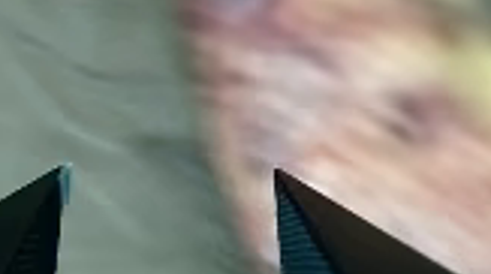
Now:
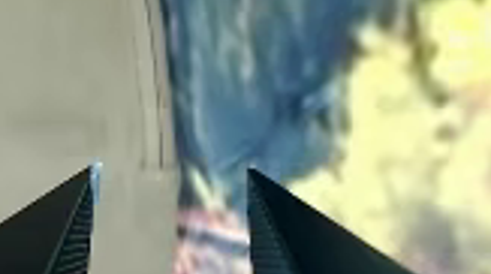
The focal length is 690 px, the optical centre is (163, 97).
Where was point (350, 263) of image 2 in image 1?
on the gripper
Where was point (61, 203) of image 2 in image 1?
on the gripper
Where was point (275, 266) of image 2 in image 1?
on the gripper
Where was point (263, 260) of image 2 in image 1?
on the gripper
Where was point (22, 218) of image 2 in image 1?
on the gripper
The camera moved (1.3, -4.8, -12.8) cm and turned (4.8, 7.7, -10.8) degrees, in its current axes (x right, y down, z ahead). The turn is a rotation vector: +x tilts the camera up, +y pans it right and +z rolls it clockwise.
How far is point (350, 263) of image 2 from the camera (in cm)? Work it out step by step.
In image 1: it moves with the camera, so can't triangulate
Depth by eye ~ 14.0 cm
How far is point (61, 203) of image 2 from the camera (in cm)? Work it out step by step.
In image 1: it moves with the camera, so can't triangulate
Depth by eye ~ 17.1 cm
